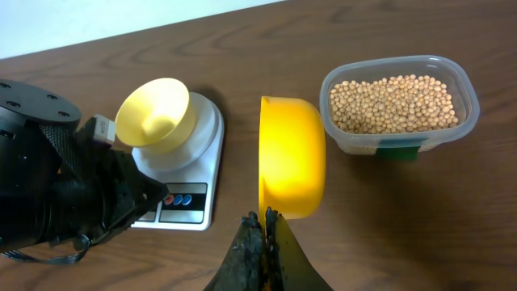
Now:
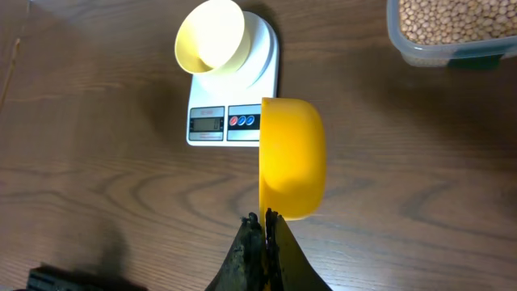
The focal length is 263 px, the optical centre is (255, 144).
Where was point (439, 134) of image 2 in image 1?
[376, 221]
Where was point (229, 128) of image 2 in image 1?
[163, 208]
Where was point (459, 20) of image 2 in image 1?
[379, 115]
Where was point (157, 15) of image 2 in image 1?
[108, 89]
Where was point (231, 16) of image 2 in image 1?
[178, 95]
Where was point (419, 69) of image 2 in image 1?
[353, 157]
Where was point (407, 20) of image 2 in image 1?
[338, 112]
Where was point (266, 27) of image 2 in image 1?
[213, 107]
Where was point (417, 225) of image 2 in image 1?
out of view
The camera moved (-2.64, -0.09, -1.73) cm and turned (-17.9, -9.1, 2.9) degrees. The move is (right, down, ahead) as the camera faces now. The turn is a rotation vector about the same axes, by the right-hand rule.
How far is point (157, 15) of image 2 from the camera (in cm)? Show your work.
Match in image 1: (108, 89)
Lens distortion: small
With the camera's turn undone = (108, 89) rotated by (17.9, 9.1, -2.9) degrees = (141, 10)
Disparity in x = 141 - 157 = -16 px
Pixels from centre = 141 - 255 = -114 px
Depth = (focal length * move right - pixels from centre * move ahead) / disparity = (263 * (-2.64) - (-114) * (-1.73)) / (-16) = (-694.32 - 197.22) / (-16) = -891.54 / (-16) = 55.7 cm
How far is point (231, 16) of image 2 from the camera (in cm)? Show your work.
Match in image 1: (178, 95)
Lens distortion: small
With the camera's turn undone = (178, 95) rotated by (17.9, 9.1, -2.9) degrees = (211, 8)
Disparity in x = 211 - 231 = -20 px
Pixels from centre = 211 - 255 = -44 px
Depth = (focal length * move right - pixels from centre * move ahead) / disparity = (263 * (-2.64) - (-44) * (-1.73)) / (-20) = (-694.32 - 76.12) / (-20) = -770.44 / (-20) = 38.5 cm
